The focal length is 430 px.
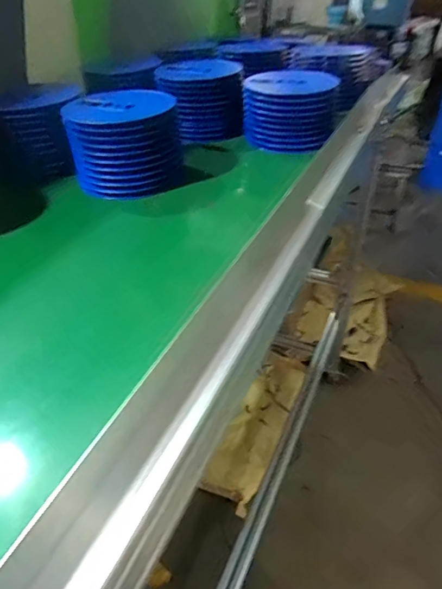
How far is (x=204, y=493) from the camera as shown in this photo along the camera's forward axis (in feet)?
4.59

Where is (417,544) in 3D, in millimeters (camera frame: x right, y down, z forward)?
(684, 873, 1494)

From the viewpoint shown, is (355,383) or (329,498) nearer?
(329,498)

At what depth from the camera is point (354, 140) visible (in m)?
0.84

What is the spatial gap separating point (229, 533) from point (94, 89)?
131.4 centimetres

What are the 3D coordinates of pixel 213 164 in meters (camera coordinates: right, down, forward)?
(-0.015, -0.259, 0.850)

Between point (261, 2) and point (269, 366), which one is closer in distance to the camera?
point (269, 366)

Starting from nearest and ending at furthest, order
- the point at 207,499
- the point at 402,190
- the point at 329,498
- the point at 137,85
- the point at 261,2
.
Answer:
1. the point at 137,85
2. the point at 207,499
3. the point at 329,498
4. the point at 261,2
5. the point at 402,190

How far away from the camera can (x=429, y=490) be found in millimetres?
1595

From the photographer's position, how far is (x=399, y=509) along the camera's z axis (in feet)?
5.16

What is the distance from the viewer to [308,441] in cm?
169.2

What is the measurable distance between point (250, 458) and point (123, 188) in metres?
1.12

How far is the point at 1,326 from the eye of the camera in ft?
2.28

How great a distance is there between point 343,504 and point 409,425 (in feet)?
1.38

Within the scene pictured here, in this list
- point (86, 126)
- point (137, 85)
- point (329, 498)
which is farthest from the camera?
point (329, 498)

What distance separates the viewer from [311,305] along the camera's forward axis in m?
2.36

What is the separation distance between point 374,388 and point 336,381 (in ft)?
0.52

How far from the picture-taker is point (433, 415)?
5.705 feet

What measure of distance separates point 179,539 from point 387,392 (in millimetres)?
1002

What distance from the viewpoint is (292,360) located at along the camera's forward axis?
186.3 centimetres

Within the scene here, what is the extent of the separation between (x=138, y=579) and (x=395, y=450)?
160.7 cm

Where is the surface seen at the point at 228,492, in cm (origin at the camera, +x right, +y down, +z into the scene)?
(2.4, 65.2, 141.4)

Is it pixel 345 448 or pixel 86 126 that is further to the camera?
pixel 345 448
